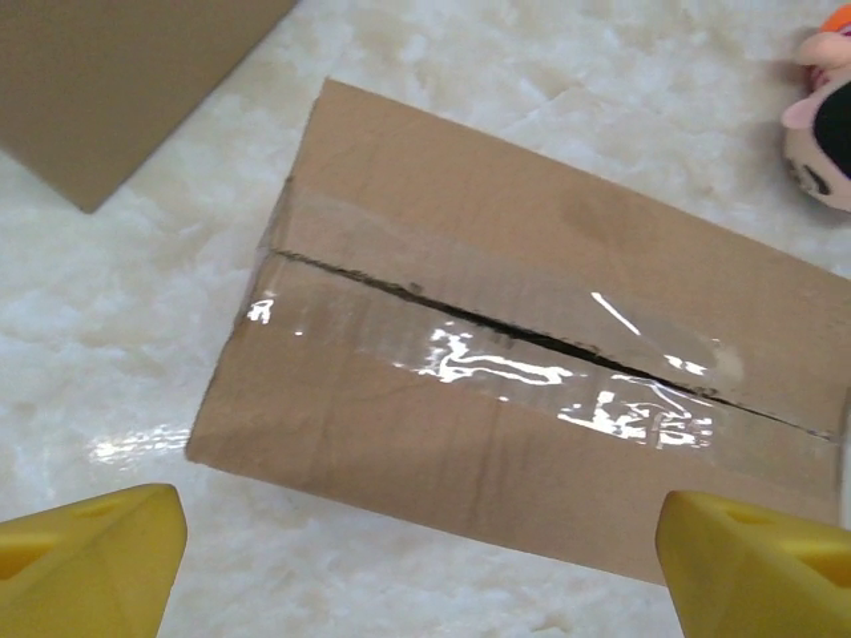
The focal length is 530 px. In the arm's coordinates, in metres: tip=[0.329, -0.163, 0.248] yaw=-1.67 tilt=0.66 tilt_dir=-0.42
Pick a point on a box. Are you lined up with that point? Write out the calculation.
Box: pixel (532, 359)
Spot straight below the gripper: (366, 470)
Error right in the image ~ 0.056 m
Error up in the image ~ 0.037 m
Image right, in the arm's axes = (cos(yaw), sin(yaw)) = (cos(-1.67), sin(-1.67)) = (-0.099, -0.995)
Image up, in the arm's axes = (-sin(yaw), cos(yaw)) = (0.995, -0.099)
Move = error right * image right + error up * image up = 0.056 * (-0.099, -0.995) + 0.037 * (0.995, -0.099) = (0.031, -0.059) m
Goal = tip + move = (0.329, -0.163) + (0.031, -0.059) = (0.360, -0.222) m
Length of the move = sqrt(0.031**2 + (-0.059)**2) = 0.067 m
Lined up (within 0.02 m)? 0.067 >= 0.02, so no
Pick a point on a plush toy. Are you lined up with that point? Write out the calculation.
Plush toy: pixel (823, 120)
Spot straight below the gripper: (366, 470)
Error right in the image ~ 0.327 m
Error up in the image ~ 0.220 m
Image right, in the arm's axes = (cos(yaw), sin(yaw)) = (cos(-1.67), sin(-1.67)) = (-0.099, -0.995)
Image up, in the arm's axes = (-sin(yaw), cos(yaw)) = (0.995, -0.099)
Move = error right * image right + error up * image up = 0.327 * (-0.099, -0.995) + 0.220 * (0.995, -0.099) = (0.187, -0.347) m
Goal = tip + move = (0.329, -0.163) + (0.187, -0.347) = (0.516, -0.510) m
Length of the move = sqrt(0.187**2 + (-0.347)**2) = 0.394 m
Lined up (within 0.02 m)? 0.394 >= 0.02, so no
